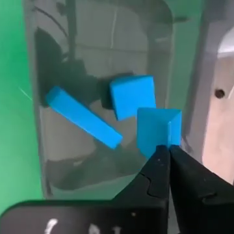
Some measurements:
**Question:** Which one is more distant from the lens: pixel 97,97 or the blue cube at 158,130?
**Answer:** pixel 97,97

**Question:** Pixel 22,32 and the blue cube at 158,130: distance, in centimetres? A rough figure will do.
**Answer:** 11

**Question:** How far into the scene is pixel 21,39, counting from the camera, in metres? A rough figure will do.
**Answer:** 0.15

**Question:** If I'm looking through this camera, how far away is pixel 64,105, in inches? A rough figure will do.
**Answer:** 6

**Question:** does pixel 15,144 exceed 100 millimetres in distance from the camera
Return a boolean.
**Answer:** true

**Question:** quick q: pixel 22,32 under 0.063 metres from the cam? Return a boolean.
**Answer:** false

